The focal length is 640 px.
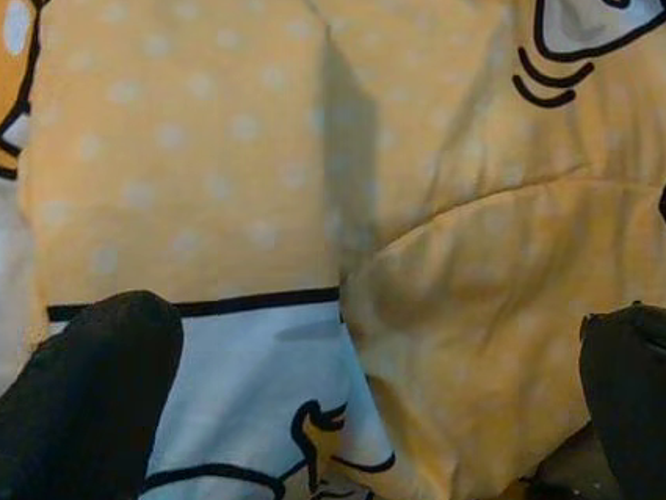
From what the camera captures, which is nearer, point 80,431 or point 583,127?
point 80,431

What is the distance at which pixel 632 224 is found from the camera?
33.1cm

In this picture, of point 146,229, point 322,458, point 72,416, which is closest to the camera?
point 72,416

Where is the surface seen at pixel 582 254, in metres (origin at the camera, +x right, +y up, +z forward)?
(0.126, -0.003, 0.329)

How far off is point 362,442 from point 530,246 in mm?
129

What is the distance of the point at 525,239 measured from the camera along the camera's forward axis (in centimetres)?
31.8

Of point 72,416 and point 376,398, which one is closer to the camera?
point 72,416

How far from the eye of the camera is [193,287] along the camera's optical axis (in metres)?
0.243

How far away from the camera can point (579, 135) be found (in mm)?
325

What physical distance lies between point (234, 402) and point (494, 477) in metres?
0.198

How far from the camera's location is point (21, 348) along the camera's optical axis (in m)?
0.296

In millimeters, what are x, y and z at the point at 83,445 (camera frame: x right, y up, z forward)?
(-27, -21, 69)

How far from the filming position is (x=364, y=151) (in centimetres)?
30.6

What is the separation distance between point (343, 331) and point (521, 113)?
0.473 feet

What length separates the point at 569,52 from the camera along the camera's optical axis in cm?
34.0

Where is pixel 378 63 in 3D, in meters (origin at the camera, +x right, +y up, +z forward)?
(0.023, 0.094, 0.332)

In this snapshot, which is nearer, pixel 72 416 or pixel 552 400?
pixel 72 416

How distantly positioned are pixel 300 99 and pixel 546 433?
0.757 ft

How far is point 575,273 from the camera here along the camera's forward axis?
13.05 inches

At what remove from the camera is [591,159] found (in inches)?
12.78

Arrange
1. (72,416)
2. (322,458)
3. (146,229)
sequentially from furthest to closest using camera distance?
1. (322,458)
2. (146,229)
3. (72,416)

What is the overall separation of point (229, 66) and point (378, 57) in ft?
0.308

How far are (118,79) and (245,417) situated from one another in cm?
14.5
